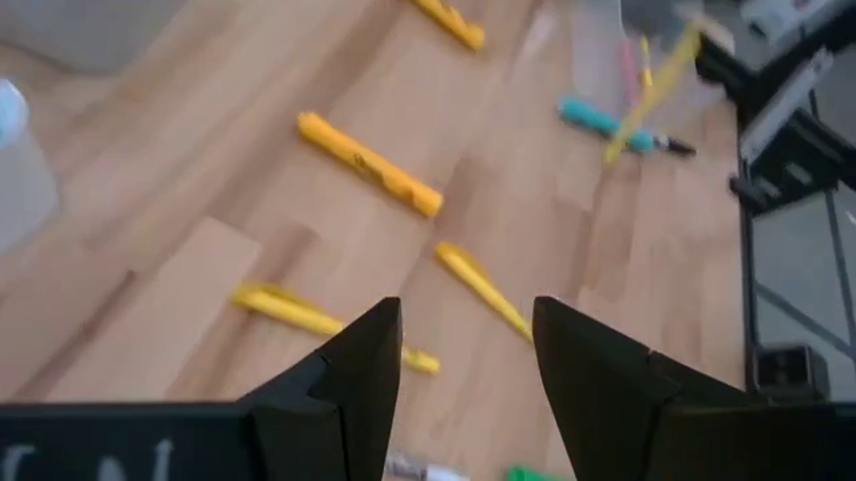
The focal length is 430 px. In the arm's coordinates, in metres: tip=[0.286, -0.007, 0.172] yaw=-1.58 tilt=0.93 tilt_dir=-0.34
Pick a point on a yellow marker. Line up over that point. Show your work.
Yellow marker: at (369, 165)
Spot straight below the gripper: (329, 413)
Offset right in the picture ≈ 0.005 m
Offset up in the picture ≈ 0.168 m
Picture right, in the arm's axes = (cos(yaw), sin(yaw)) = (cos(-1.58), sin(-1.58)) = (-0.009, -1.000)
Picture up, in the arm's axes = (-sin(yaw), cos(yaw)) = (1.000, -0.009)
Move = offset right × picture right + offset up × picture up = 0.005 × (-0.009, -1.000) + 0.168 × (1.000, -0.009) = (0.168, -0.007) m
Goal = tip + move = (0.286, -0.007) + (0.168, -0.007) = (0.454, -0.014) m
Distance to move = √(0.168² + (-0.007)²) = 0.168 m
Lined up already (within 0.02 m)? 0.168 ≥ 0.02, so no
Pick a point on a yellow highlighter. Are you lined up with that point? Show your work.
Yellow highlighter: at (265, 299)
Spot straight below the gripper: (329, 413)
Offset right in the picture ≈ -0.047 m
Offset up in the picture ≈ 0.060 m
Picture right, in the arm's axes = (cos(yaw), sin(yaw)) = (cos(-1.58), sin(-1.58)) = (-0.009, -1.000)
Picture up, in the arm's axes = (-sin(yaw), cos(yaw)) = (1.000, -0.009)
Move = offset right × picture right + offset up × picture up = -0.047 × (-0.009, -1.000) + 0.060 × (1.000, -0.009) = (0.060, 0.046) m
Goal = tip + move = (0.286, -0.007) + (0.060, 0.046) = (0.346, 0.039) m
Distance to move = √(0.060² + 0.046²) = 0.076 m
Lined up (within 0.02 m)? 0.076 ≥ 0.02, so no
